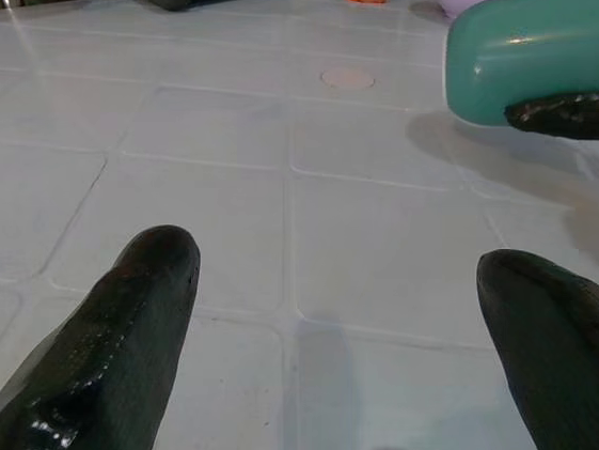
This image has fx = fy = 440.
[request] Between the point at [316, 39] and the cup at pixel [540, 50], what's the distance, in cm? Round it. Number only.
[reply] 27
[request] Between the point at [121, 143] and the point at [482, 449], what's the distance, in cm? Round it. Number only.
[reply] 26
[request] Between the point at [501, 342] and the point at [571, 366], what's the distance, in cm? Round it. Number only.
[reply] 2
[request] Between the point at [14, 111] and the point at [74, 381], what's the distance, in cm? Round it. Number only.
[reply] 32
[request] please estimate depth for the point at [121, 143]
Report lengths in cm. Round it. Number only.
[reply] 28
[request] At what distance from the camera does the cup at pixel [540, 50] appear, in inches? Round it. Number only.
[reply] 9
